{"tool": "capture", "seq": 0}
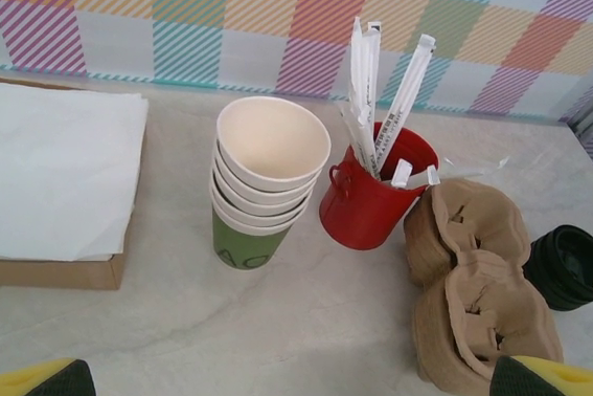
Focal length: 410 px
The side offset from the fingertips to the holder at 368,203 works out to 8.0 centimetres right.
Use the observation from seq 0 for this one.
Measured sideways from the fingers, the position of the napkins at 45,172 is 22.2 centimetres left.
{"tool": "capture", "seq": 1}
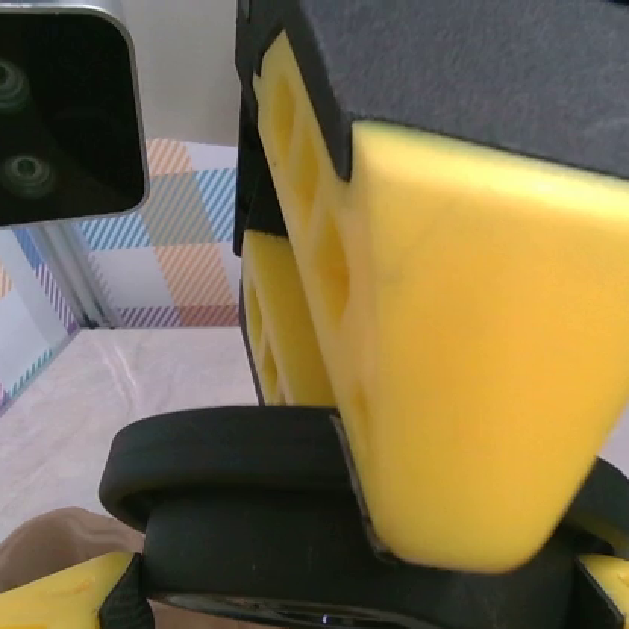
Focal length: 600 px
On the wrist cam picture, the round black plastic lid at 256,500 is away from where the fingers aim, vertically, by 2.6 centimetres up.
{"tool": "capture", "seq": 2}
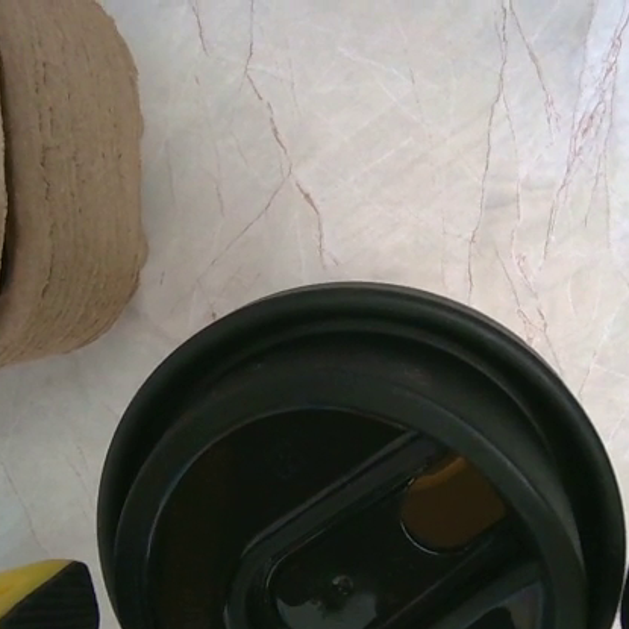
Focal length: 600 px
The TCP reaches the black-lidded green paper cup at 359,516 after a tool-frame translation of 0.0 centimetres right, 1.4 centimetres up and 0.1 centimetres forward.
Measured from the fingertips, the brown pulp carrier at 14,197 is 10.0 centimetres away.
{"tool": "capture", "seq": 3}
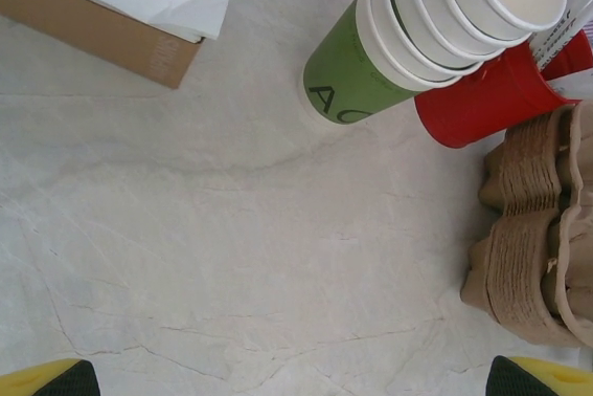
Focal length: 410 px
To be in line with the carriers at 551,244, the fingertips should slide 20.5 centimetres right.
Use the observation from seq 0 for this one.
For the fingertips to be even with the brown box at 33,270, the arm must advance 22.5 centimetres.
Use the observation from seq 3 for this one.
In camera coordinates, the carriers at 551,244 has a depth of 31.7 centimetres.
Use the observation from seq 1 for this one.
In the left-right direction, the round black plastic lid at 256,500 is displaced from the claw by 1.2 centimetres left.
